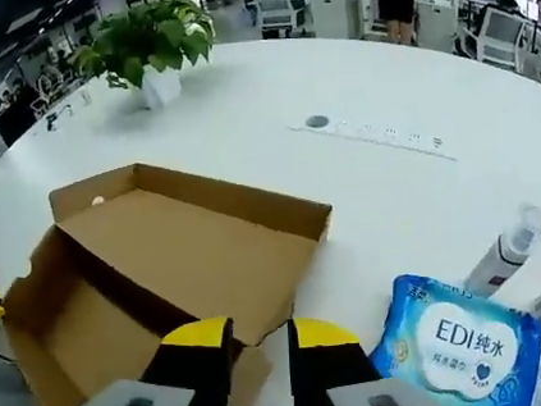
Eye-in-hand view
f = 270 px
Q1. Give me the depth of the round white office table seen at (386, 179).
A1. 34cm

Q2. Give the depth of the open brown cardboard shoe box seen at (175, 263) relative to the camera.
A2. 22cm

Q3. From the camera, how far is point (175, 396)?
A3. 5cm

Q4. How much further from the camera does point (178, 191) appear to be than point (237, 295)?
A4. 16cm

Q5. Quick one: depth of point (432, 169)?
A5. 33cm

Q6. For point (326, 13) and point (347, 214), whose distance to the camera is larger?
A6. point (326, 13)

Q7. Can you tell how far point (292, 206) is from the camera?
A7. 28cm

